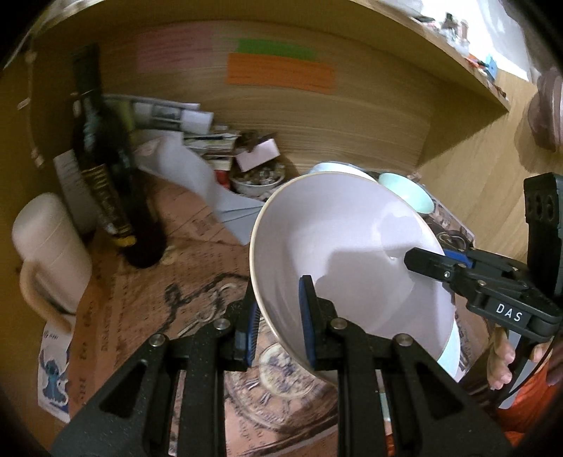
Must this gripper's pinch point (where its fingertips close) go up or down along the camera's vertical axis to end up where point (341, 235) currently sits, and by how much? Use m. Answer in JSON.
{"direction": "up", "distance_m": 0.028}

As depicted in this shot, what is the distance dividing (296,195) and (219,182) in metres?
0.219

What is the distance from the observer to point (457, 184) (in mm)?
386

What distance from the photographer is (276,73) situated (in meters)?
0.318

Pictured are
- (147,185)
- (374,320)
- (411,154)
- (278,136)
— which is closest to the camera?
(374,320)

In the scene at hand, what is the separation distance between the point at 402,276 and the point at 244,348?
149 mm

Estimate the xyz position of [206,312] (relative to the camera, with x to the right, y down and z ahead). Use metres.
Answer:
(-0.081, 0.094, 0.217)

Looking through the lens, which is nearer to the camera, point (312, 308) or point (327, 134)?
point (312, 308)

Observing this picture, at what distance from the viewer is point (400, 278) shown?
0.162 metres

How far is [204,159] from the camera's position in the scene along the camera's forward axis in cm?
29.4

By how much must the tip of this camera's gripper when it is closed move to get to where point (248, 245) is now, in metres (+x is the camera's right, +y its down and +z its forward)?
(-0.044, -0.009, 0.176)

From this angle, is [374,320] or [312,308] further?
[374,320]

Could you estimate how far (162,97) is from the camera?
0.983 feet

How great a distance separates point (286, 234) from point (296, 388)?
0.499 ft

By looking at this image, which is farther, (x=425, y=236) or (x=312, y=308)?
(x=425, y=236)

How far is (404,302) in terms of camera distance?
0.492 feet

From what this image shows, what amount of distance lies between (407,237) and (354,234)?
0.048 meters

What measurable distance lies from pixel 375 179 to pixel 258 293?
19.63 inches

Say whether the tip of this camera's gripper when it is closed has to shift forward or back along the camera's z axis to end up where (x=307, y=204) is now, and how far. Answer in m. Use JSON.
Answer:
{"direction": "forward", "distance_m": 0.026}

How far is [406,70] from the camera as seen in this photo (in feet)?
1.052

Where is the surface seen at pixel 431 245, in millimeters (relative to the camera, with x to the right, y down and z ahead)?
(126, 16, 149)

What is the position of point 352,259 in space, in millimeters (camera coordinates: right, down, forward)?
(60, 27, 173)

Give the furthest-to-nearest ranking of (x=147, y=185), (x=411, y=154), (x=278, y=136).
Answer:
(x=411, y=154)
(x=278, y=136)
(x=147, y=185)

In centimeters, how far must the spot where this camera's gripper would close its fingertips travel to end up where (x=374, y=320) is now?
8.6

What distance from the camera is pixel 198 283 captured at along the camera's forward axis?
24.2 cm

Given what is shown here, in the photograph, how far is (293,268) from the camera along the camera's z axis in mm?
149

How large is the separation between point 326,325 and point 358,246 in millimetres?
112
